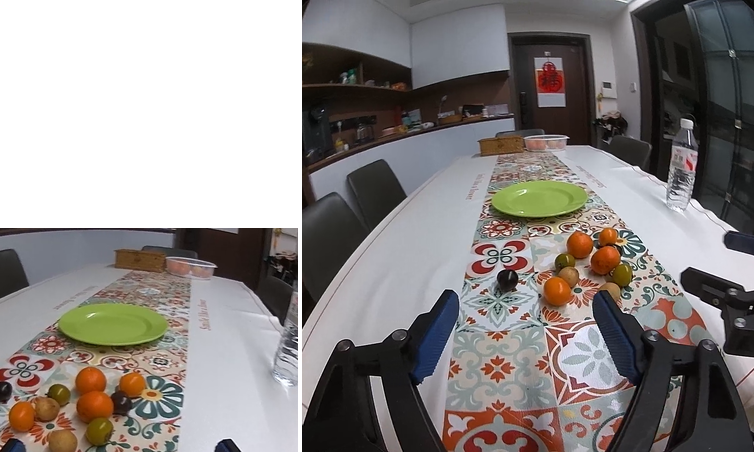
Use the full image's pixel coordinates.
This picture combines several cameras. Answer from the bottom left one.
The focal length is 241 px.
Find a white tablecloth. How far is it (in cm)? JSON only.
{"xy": [252, 413], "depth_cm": 28.2}
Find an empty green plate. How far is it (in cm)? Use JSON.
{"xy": [112, 325], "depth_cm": 48.8}
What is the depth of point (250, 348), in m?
0.448
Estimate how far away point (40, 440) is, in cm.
23.8
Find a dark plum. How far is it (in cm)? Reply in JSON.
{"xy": [2, 391], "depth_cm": 27.8}
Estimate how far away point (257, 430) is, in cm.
25.6
